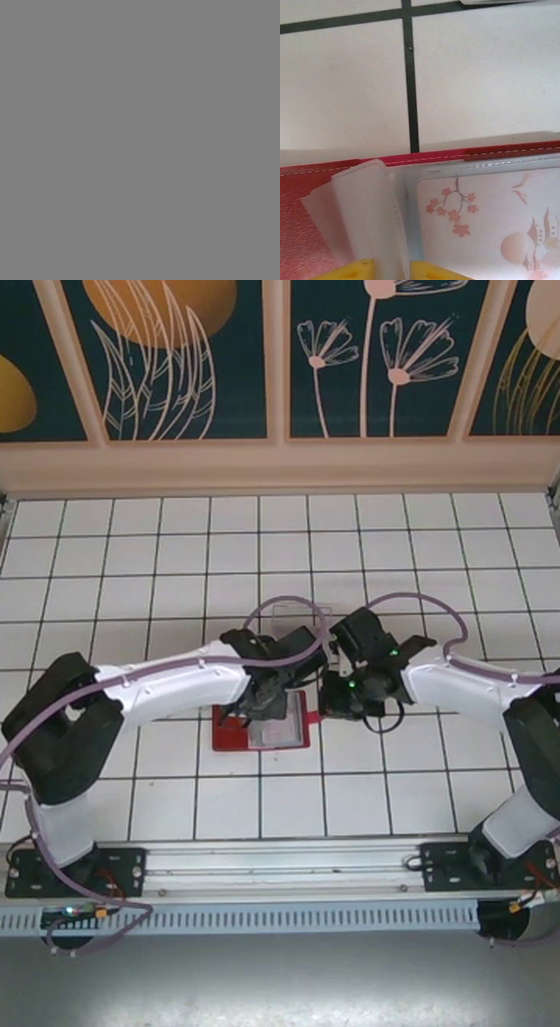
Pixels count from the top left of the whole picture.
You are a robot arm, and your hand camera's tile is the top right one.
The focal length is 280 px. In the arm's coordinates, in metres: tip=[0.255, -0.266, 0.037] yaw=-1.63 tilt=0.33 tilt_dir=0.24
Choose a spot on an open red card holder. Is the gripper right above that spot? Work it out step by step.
Open red card holder: at (283, 213)
Going straight down, the gripper lands at: (394, 260)
Error right in the image ≈ -0.046 m
Error up in the image ≈ 0.013 m
Image right, in the arm's axes = (cos(yaw), sin(yaw)) = (cos(-1.63), sin(-1.63)) = (-0.059, -0.998)
Image up, in the arm's axes = (-sin(yaw), cos(yaw)) = (0.998, -0.059)
Move = error right · image right + error up · image up = -0.046 · (-0.059, -0.998) + 0.013 · (0.998, -0.059) = (0.016, 0.045) m
Goal = tip + move = (0.255, -0.266) + (0.016, 0.045) = (0.271, -0.221) m
Distance to move = √(0.016² + 0.045²) = 0.048 m
Lined up (within 0.02 m)? 0.048 ≥ 0.02, so no
